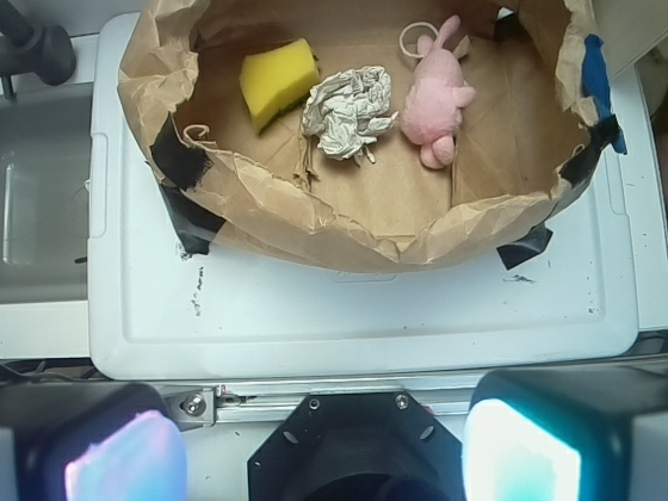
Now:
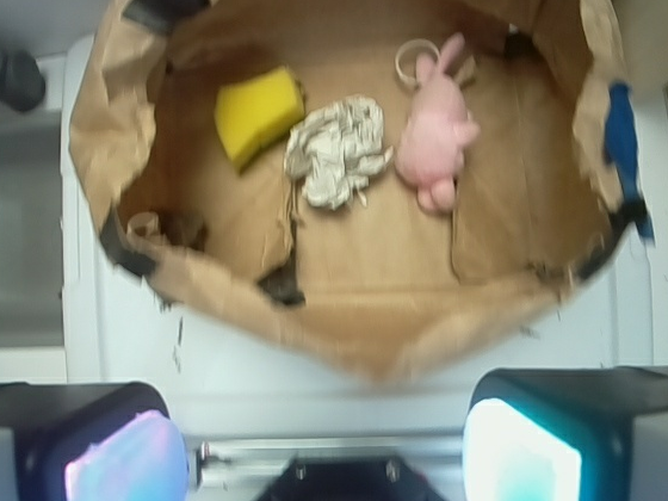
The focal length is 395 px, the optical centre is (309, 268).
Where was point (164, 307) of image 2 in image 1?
[185, 256]
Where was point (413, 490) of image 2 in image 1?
[421, 422]
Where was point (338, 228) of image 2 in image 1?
[348, 182]
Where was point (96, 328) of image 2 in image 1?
[119, 277]
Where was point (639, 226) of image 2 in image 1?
[614, 142]
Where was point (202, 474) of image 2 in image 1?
[218, 412]
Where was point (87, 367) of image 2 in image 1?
[110, 311]
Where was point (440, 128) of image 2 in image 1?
[441, 90]
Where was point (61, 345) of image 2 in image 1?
[83, 296]
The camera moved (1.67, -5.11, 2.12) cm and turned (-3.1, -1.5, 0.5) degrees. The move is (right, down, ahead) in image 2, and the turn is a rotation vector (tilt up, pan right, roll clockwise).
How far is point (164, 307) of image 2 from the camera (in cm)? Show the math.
Same point in image 1: (185, 256)
Lens distortion: small
Corrected for the turn = (185, 256) rotated by (3.1, 1.5, -0.5) degrees = (196, 236)
Parallax in y = 236 - 307 = -71 px
Pixels from centre = 236 - 268 = -32 px
Depth = (focal length * move down - pixels from centre * move ahead) / parallax = (395 * (-5.11) - (-32) * 2.12) / (-71) = (-2018.45 - (-67.84)) / (-71) = -1950.61 / (-71) = 27.5 cm
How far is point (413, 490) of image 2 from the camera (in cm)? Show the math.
Same point in image 1: (421, 422)
Lens distortion: too large to triangulate
Depth by eye ≈ 24.3 cm
